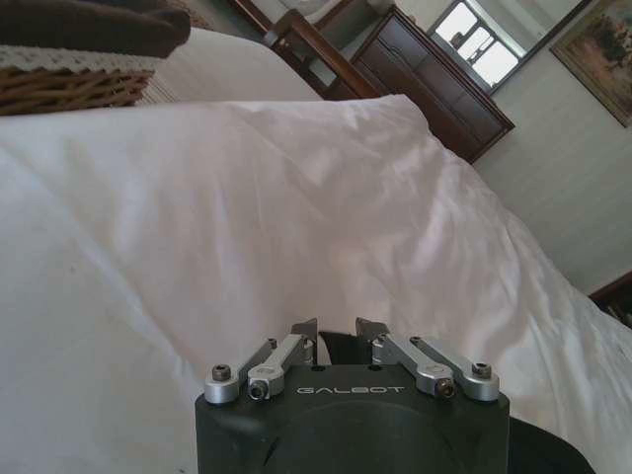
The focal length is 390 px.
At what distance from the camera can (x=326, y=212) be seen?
337 mm

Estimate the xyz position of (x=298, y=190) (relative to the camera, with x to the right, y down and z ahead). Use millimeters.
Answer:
(-15, -40, 306)

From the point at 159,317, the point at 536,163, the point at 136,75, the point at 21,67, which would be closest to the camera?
the point at 159,317

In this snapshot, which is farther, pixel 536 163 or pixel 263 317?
pixel 536 163

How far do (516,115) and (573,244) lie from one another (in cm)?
114.2

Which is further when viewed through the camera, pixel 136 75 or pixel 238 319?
pixel 136 75

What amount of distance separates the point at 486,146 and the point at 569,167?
0.823 metres

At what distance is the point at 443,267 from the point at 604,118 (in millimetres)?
3116

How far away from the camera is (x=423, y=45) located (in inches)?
100.86

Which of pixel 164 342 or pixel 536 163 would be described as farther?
pixel 536 163

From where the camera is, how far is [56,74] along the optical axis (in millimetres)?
242

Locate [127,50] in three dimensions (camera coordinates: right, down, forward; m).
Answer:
(-0.135, -0.136, 0.275)

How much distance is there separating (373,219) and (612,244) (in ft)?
11.310

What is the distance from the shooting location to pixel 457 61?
290.7 centimetres

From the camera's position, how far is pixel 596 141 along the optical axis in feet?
9.303

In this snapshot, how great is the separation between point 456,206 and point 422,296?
0.395 metres

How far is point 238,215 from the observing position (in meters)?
0.224

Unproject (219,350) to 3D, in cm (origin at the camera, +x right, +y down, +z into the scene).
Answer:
(-4.4, 4.8, 17.3)

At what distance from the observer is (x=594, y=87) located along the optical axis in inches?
107.30

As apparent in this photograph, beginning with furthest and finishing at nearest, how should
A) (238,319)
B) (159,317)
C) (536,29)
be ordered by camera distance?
(536,29) → (238,319) → (159,317)

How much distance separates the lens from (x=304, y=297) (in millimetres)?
241

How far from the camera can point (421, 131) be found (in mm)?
1135

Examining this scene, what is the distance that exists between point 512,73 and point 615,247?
158.4cm
